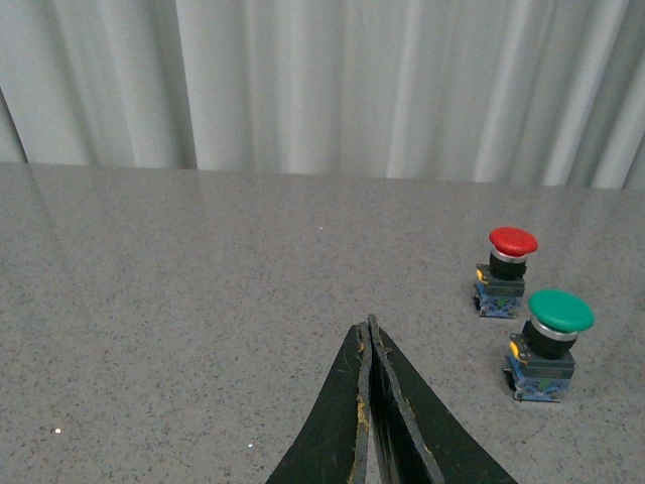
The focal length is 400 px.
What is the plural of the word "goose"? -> Geese.
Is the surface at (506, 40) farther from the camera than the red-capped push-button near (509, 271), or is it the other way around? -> The surface at (506, 40)
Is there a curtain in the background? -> Yes, there is.
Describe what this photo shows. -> Two push-buttons, one with a red cap and one with a green cap, sit on the right side of a grey speckled surface. A dark, pointed gripper reaches in from the bottom of the picture. A pale, pleated curtain hangs across the background.
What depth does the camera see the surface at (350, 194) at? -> Approximately 61.2 centimeters
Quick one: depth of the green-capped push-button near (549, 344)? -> Approximately 25.7 centimeters
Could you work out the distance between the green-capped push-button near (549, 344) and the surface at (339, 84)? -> Approximately 48.5 centimeters
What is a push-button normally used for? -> It is pressed to switch something on or off or to send a signal to a machine.
